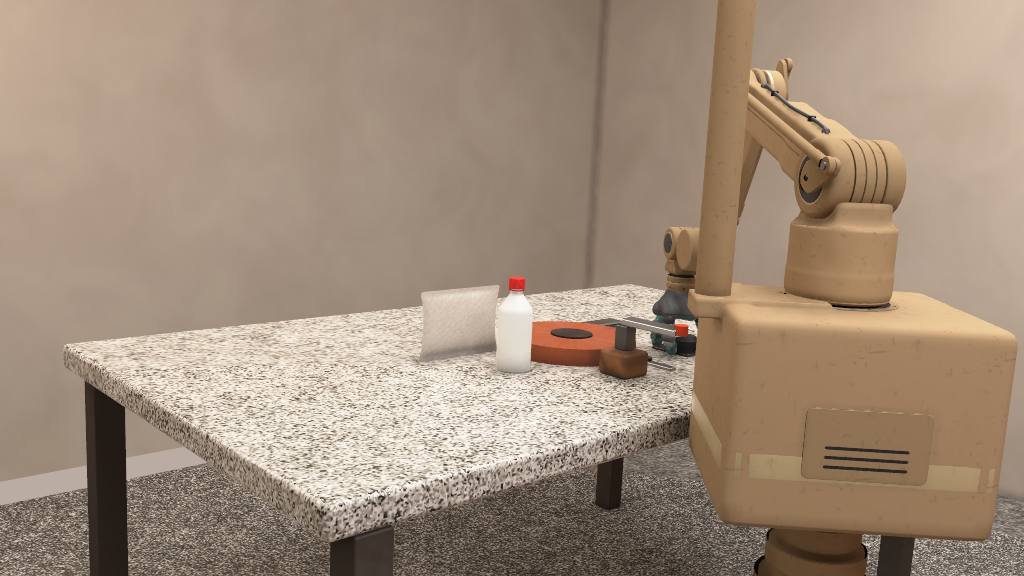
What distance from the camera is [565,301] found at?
258.2cm

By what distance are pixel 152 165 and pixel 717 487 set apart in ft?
8.181

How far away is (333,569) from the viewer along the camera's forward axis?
1.187 meters

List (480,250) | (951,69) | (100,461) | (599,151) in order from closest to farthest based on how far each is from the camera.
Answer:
(100,461)
(951,69)
(480,250)
(599,151)

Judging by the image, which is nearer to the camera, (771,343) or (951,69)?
(771,343)

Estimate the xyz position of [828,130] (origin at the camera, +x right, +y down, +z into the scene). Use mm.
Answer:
(471, -234, 1388)

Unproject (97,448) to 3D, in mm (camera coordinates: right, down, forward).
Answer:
(-825, 319, 1855)

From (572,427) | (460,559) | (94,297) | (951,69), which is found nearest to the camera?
(572,427)

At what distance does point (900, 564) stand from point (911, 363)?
4.215 ft

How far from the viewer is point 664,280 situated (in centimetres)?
432.3

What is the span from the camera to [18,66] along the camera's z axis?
283.0 cm

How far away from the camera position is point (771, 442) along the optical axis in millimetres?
1221

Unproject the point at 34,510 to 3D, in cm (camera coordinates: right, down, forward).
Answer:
(-142.0, 66.2, 277.2)

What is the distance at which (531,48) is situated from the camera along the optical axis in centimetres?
419.9

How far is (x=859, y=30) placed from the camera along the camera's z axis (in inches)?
139.27

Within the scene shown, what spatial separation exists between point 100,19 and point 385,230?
1317mm

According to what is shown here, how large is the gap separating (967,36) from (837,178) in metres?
2.380

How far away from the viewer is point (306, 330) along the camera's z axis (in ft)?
6.753

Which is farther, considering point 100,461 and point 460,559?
point 460,559

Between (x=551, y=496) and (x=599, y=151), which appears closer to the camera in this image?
(x=551, y=496)

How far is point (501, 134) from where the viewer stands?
415.7 centimetres

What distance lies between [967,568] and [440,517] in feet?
5.065

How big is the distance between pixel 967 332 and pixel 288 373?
111.3 cm
